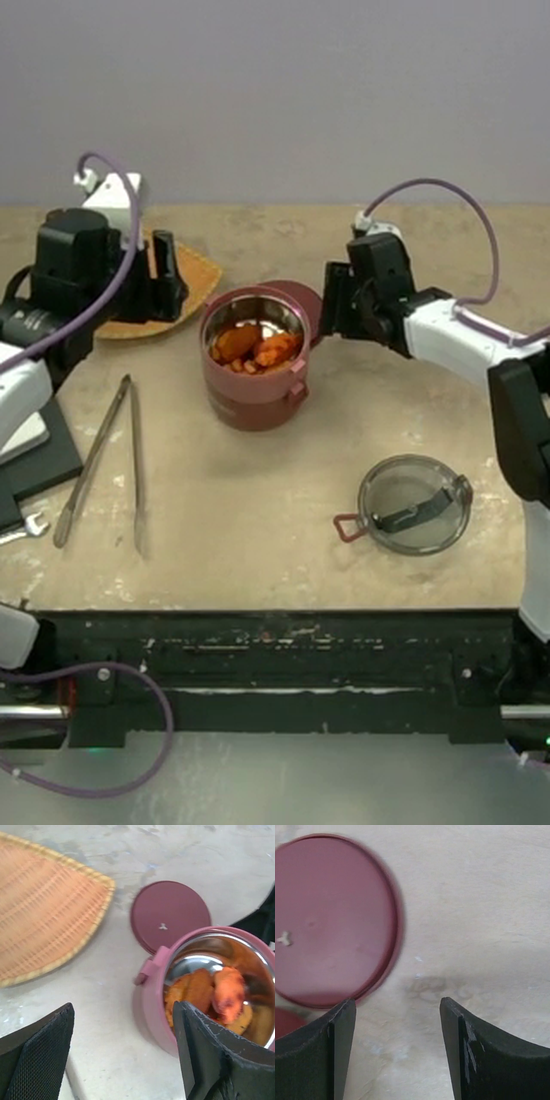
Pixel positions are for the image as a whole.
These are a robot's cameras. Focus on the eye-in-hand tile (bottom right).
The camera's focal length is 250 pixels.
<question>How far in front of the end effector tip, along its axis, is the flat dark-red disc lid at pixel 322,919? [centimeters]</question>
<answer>Around 8.8 centimeters</answer>
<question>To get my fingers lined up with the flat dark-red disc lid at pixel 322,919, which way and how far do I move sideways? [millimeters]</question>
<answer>59 millimeters left</answer>
